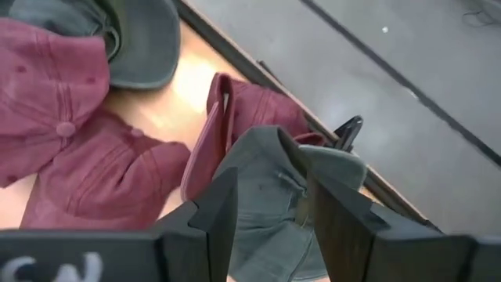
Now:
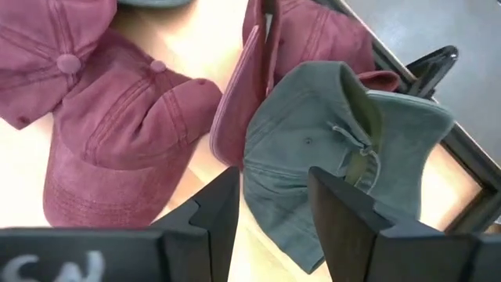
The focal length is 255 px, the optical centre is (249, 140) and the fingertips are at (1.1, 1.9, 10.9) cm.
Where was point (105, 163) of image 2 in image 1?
[87, 212]
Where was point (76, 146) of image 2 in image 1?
[59, 199]
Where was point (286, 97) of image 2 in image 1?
[242, 153]
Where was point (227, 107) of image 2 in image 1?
[195, 162]
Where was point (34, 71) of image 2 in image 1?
[33, 136]
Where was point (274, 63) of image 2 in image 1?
[231, 129]
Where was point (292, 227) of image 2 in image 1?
[253, 266]
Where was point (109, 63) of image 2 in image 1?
[97, 130]
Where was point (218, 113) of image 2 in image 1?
[188, 167]
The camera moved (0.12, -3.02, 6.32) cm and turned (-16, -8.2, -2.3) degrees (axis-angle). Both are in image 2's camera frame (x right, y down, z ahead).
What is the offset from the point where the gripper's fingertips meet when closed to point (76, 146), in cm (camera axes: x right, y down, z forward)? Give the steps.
In image 1: (59, 199)
Lens distortion: small
Without the rotation = (59, 199) rotated by (16, 8.2, 2.3) degrees = (113, 119)
Disparity in x = 113 - 76 = 37 px
Pixels from centre = 113 - 249 = -136 px
Depth = (focal length * move right - pixels from centre * move ahead) / disparity = (255 * 0.12 - (-136) * 6.32) / 37 = (30.6 - (-859.52)) / 37 = 890.12 / 37 = 24.1 cm
Right of the camera: about -16.5 cm
Down from the camera: about 0.5 cm
From the fingertips = (right, down, depth) - fingertips = (-16.5, 0.5, 24.1) - (1.1, 1.9, 10.9) = (-17.6, -1.4, 13.2) cm
Between the fingers? no
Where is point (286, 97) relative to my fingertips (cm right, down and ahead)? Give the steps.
In image 1: (242, 153)
Lens distortion: small
Without the rotation = (242, 153) rotated by (16, 8.2, 2.3) degrees = (280, 81)
Disparity in y = 81 - 97 = -16 px
Pixels from centre = 81 - 140 = -59 px
Depth = (focal length * move down - pixels from centre * move ahead) / disparity = (255 * (-3.02) - (-59) * 6.32) / (-16) = (-770.1 - (-372.88)) / (-16) = -397.22 / (-16) = 24.8 cm
Right of the camera = (x - centre x) * depth / focal length = (286 - 249) * 24.8 / 255 = 3.6 cm
Down from the camera = (y - centre y) * depth / focal length = (97 - 140) * 24.8 / 255 = -4.2 cm
From the fingertips = (right, down, depth) - fingertips = (3.6, -4.2, 24.8) - (1.1, 1.9, 10.9) = (2.5, -6.1, 13.9) cm
Between the fingers? no
